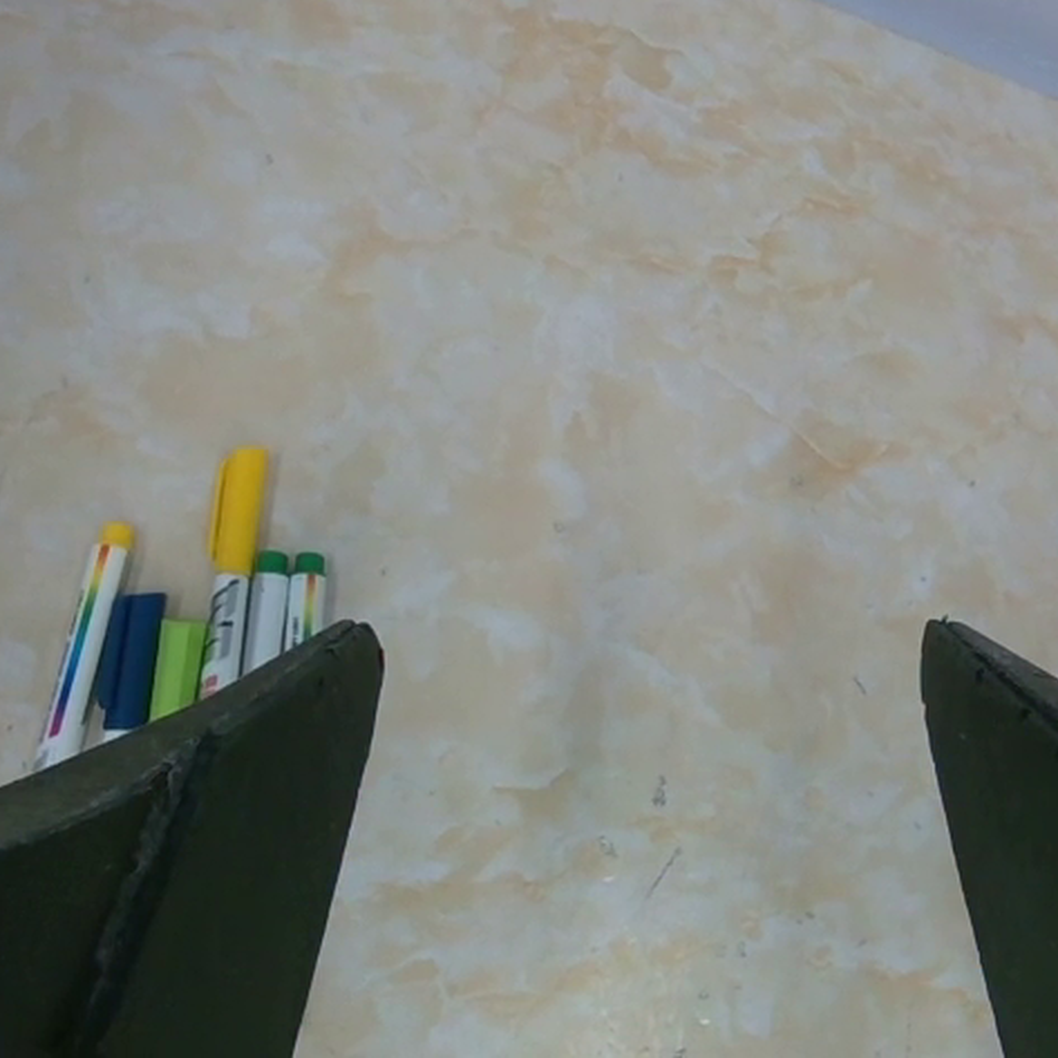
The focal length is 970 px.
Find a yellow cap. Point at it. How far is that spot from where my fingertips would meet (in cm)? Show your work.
Where the fingertips would meet: pixel (647, 647), depth ≈ 14.9 cm
Yellow cap: pixel (244, 466), depth ≈ 30.5 cm
Forward = object depth − fingertip depth = 30.5 − 14.9 = 15.6 cm
Right of the fingertips ≈ -12.7 cm
Down from the fingertips ≈ -3.7 cm
Distance = √(forward² + right² + down²) = √(15.6² + (-12.7)² + (-3.7)²) = 20.5 cm
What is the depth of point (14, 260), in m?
0.308
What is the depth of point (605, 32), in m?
0.425
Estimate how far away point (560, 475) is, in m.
0.352
